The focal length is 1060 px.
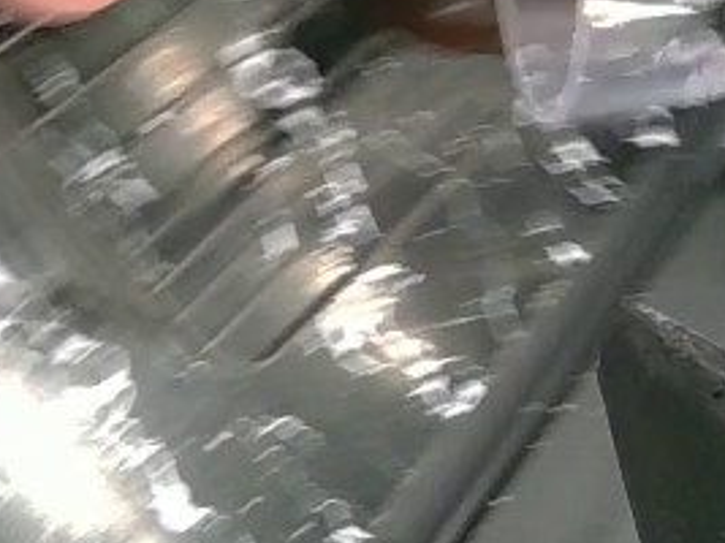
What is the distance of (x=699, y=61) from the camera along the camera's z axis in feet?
0.749

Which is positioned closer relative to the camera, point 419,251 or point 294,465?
point 294,465

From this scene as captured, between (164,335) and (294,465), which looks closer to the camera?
(164,335)

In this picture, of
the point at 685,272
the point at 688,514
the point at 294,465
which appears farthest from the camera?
the point at 685,272

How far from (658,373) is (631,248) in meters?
0.475

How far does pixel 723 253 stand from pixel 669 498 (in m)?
0.534

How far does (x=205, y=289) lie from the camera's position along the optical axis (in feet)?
1.439

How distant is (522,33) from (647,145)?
38.0 cm

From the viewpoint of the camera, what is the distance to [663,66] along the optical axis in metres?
0.229

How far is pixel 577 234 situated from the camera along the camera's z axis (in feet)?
1.861

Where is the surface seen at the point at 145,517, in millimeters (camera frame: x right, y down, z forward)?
(-84, 95, 414)

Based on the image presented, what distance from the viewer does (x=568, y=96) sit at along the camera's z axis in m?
0.238

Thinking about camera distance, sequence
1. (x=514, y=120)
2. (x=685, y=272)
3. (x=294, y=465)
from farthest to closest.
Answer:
(x=685, y=272) → (x=514, y=120) → (x=294, y=465)

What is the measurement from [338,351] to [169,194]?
0.104 metres

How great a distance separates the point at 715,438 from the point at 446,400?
393mm

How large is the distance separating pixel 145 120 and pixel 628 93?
0.805 ft

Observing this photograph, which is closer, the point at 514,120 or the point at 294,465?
the point at 294,465

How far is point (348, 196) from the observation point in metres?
0.484

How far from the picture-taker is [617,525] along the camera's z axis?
0.554 meters

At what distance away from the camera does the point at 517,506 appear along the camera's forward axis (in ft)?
1.707

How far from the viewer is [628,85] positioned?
0.233 meters

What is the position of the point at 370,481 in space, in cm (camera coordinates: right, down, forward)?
(0.3, 9.2, 47.6)

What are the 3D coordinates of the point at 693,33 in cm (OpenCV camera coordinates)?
(7.0, -5.0, 22.3)
